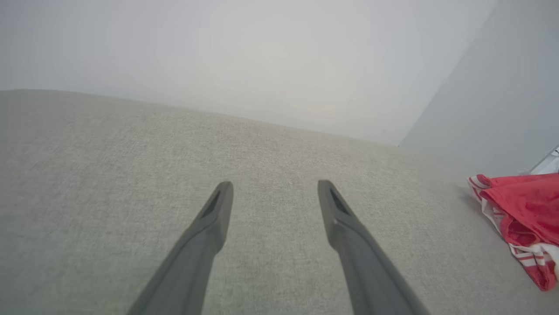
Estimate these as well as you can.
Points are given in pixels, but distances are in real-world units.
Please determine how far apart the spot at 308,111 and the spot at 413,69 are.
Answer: roughly 31.2 centimetres
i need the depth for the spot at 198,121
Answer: roughly 31.1 centimetres
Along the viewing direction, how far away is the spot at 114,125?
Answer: roughly 26.5 centimetres
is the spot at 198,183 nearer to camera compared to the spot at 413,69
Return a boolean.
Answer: true
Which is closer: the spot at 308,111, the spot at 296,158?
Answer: the spot at 296,158
